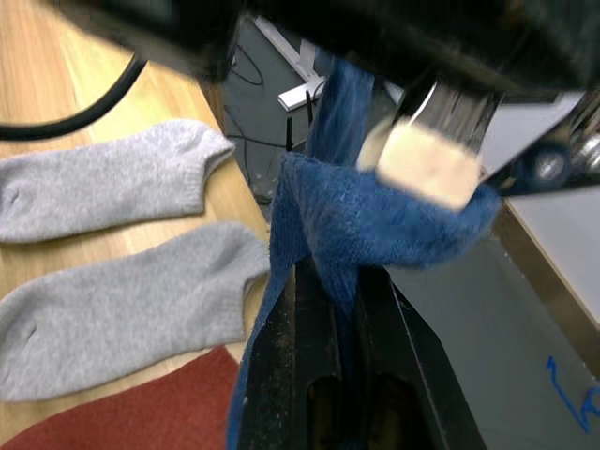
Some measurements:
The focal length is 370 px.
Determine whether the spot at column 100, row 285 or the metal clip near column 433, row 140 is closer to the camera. metal clip near column 433, row 140
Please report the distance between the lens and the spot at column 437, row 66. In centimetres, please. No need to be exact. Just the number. 7
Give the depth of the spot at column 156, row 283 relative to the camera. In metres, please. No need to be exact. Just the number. 0.25
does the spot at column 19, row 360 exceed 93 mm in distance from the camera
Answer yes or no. yes
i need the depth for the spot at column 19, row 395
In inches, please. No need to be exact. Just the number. 8
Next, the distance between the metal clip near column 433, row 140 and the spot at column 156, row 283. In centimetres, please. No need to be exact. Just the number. 23
